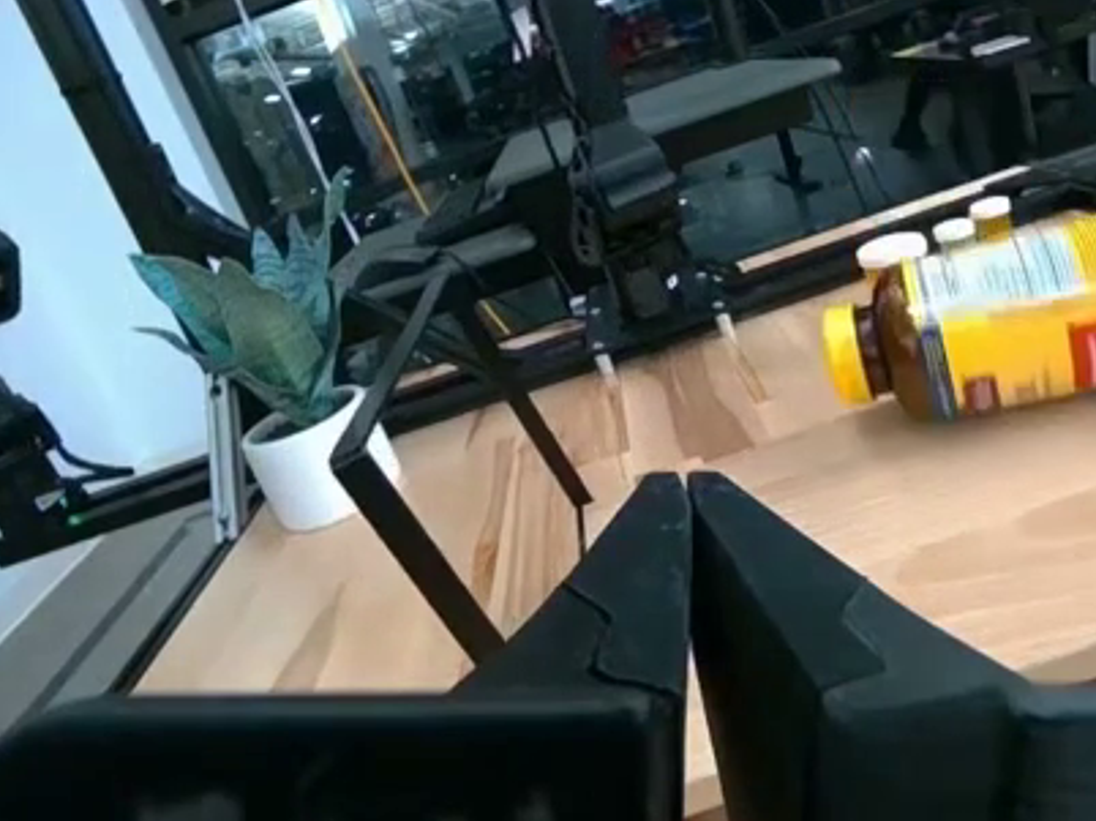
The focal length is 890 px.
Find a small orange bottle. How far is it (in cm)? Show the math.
Pixel: (1026, 317)
Edge pixels: (982, 244), (1014, 407)
Size in pixels = √((1014 − 982)² + (407 − 244)²) = 166 px
Physical size ≈ 7.1 cm
Depth = focal length × physical size ÷ size in pixels = 890 × 7.1 ÷ 166 = 38.1 cm
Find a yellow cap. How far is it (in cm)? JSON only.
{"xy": [846, 366], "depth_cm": 41.8}
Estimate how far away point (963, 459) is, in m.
0.366
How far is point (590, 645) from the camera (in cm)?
6.4
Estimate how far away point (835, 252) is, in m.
0.795
